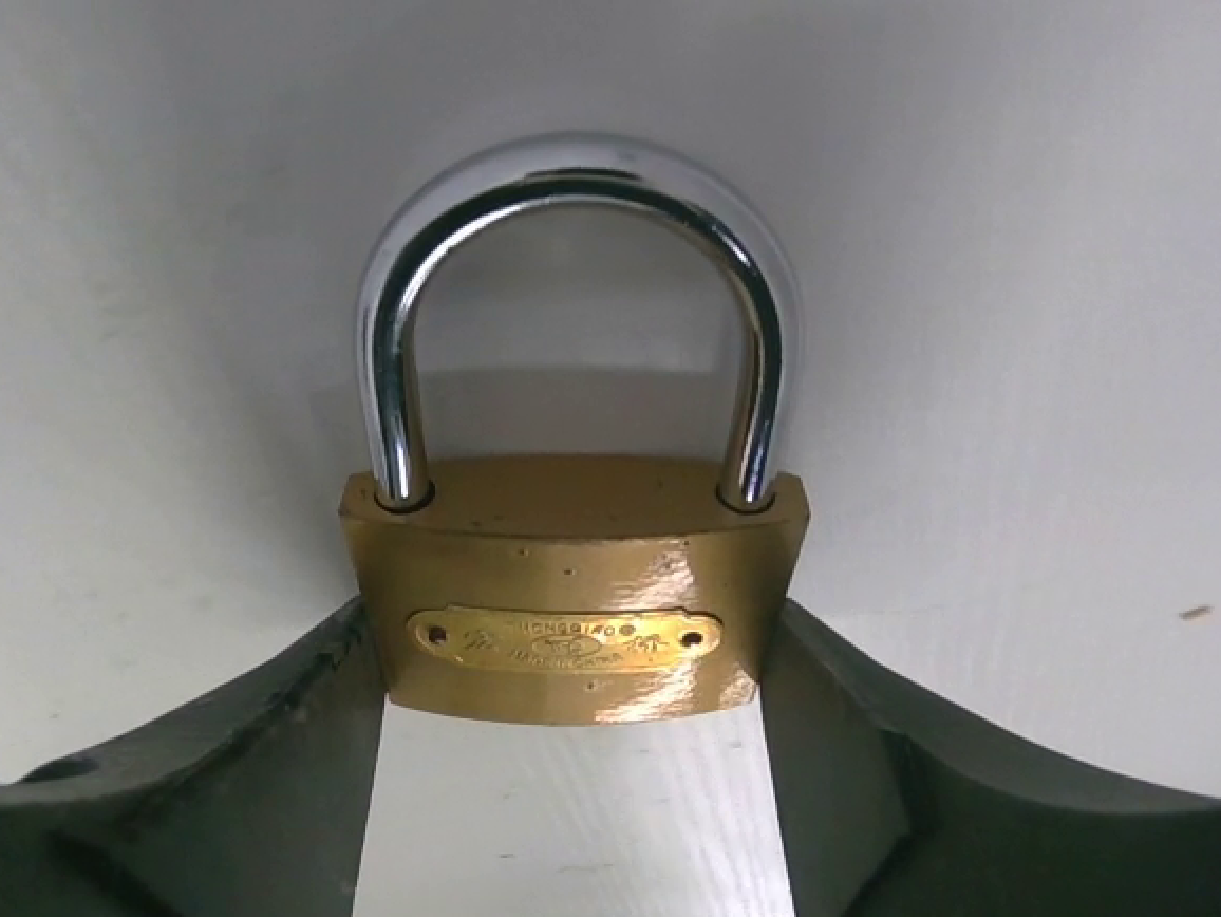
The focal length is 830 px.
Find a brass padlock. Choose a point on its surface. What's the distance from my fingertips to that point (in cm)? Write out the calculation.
Where the fingertips would meet: at (576, 610), depth ≈ 14.9 cm
Brass padlock: at (546, 590), depth ≈ 11.7 cm
Ahead = object depth - fingertip depth = 11.7 - 14.9 = -3.2 cm
Right of the fingertips ≈ -0.4 cm
Down from the fingertips ≈ -0.7 cm
Total distance = √(ahead² + right² + down²) = √((-3.2)² + (-0.4)² + (-0.7)²) = 3.3 cm
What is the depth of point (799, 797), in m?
0.113
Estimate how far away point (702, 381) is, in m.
0.113
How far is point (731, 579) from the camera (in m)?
0.119
